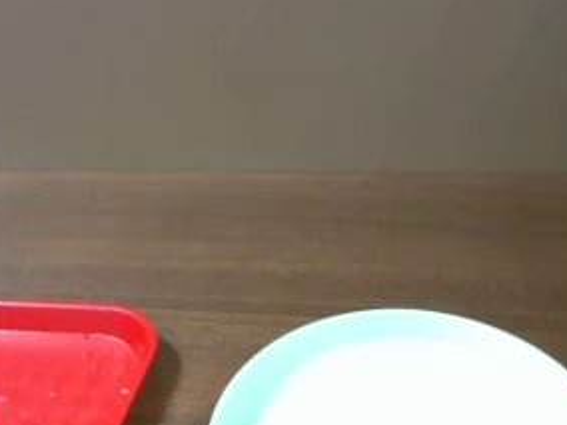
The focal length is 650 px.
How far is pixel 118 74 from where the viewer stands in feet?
2.023

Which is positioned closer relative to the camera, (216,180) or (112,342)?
(112,342)

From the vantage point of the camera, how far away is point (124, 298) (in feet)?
1.509

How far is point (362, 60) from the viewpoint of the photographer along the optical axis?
581 mm

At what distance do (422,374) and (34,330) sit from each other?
247 millimetres

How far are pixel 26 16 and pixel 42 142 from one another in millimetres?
126

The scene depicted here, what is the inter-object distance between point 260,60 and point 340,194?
14.3 centimetres

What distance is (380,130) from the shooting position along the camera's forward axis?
0.610 m

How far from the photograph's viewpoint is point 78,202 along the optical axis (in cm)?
60.5

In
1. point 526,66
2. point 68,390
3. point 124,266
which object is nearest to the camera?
point 68,390

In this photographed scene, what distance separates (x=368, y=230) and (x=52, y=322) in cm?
24.9

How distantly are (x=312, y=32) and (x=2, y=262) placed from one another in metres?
0.323

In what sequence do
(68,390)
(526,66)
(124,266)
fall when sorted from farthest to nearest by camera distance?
(526,66) → (124,266) → (68,390)

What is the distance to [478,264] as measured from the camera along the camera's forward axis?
1.558 ft

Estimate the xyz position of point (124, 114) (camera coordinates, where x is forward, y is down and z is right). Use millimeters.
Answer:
(635, -96, -155)

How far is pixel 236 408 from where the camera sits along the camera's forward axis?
0.328 meters

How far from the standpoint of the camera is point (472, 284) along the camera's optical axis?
1.482ft

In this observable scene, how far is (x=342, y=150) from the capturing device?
2.051 ft

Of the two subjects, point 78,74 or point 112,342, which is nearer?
point 112,342

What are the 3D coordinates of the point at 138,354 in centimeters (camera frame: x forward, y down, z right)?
(39.8, 8.5, -8.7)

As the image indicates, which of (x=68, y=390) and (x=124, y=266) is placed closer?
(x=68, y=390)

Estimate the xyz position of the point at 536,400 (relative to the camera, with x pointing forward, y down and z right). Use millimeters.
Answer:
(328, 95, 128)

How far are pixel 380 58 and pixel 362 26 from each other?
0.033 m
